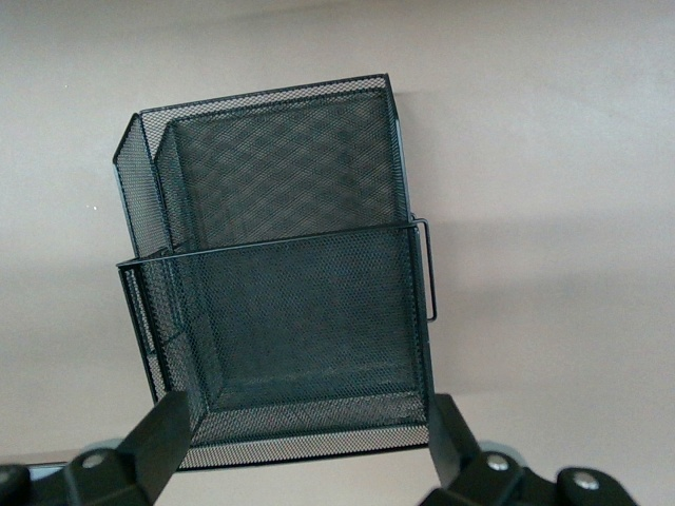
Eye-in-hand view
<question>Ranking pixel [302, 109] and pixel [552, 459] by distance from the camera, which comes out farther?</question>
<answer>pixel [552, 459]</answer>
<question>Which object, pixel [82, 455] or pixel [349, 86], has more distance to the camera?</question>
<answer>pixel [349, 86]</answer>
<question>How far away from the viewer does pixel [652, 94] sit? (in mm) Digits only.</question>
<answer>435</answer>
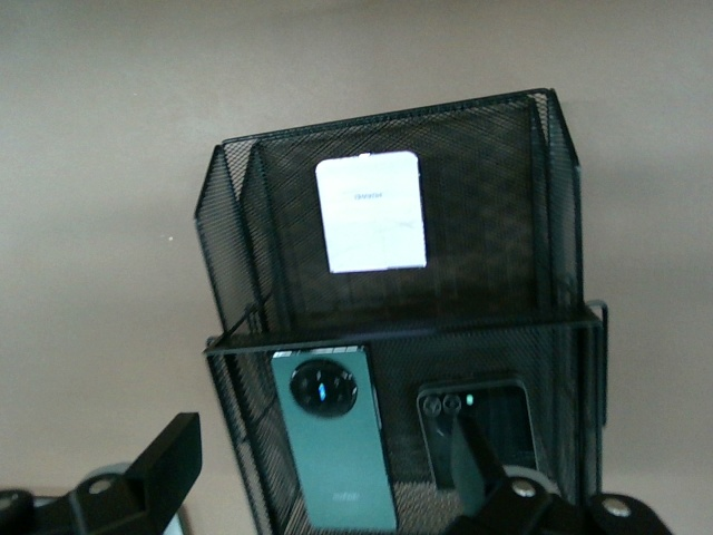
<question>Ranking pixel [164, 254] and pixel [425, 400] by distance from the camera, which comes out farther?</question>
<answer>pixel [164, 254]</answer>
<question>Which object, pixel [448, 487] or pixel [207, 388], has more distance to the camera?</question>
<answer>pixel [207, 388]</answer>
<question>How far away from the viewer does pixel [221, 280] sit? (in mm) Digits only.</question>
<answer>321</answer>
